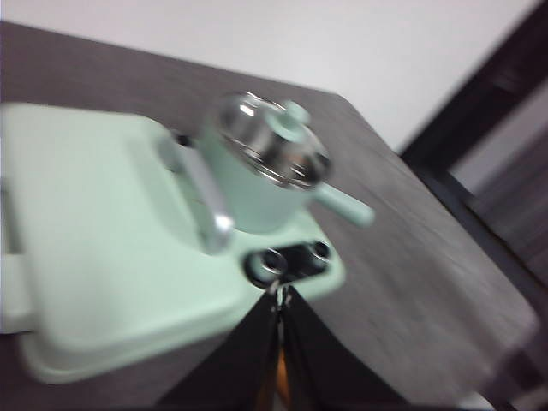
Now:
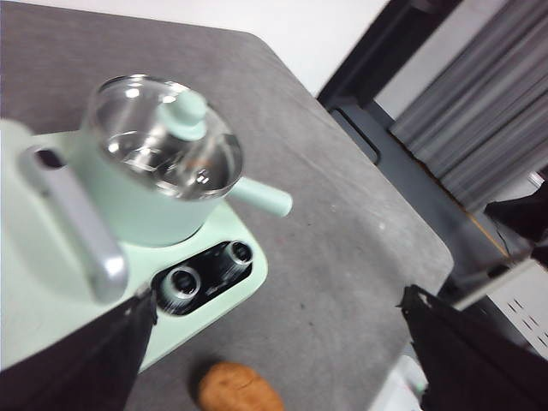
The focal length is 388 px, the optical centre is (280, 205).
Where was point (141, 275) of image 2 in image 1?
[237, 248]
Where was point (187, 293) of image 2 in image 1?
[273, 270]
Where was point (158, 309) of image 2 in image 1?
[248, 280]
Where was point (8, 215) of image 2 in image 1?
[149, 180]
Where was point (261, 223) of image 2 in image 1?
[337, 243]
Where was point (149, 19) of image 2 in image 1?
[253, 74]
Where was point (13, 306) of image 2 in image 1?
[147, 240]
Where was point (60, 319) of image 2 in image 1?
[179, 258]
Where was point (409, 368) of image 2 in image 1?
[484, 409]
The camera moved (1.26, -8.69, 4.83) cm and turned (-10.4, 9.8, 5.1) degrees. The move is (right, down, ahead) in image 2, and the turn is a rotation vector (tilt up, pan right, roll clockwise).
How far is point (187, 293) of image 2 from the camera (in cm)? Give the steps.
Same point in image 1: (273, 270)
Lens distortion: small
Corrected for the turn = (273, 270) rotated by (10.4, -9.8, -5.1) degrees = (209, 203)
Parallax in y = 203 - 293 = -90 px
Pixels from centre = 203 - 205 = -2 px
Depth = (focal length · move down - pixels from centre · move ahead) / parallax = (388 · (-8.69) - (-2) · 4.83) / (-90) = (-3371.72 - (-9.66)) / (-90) = -3362.06 / (-90) = 37.4 cm
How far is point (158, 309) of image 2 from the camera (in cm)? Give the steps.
Same point in image 1: (248, 280)
Lens distortion: small
Corrected for the turn = (248, 280) rotated by (10.4, -9.8, -5.1) degrees = (185, 215)
Parallax in y = 215 - 309 = -94 px
Pixels from centre = 215 - 205 = 10 px
Depth = (focal length · move down - pixels from centre · move ahead) / parallax = (388 · (-8.69) - 10 · 4.83) / (-94) = (-3371.72 - 48.3) / (-94) = -3420.02 / (-94) = 36.4 cm
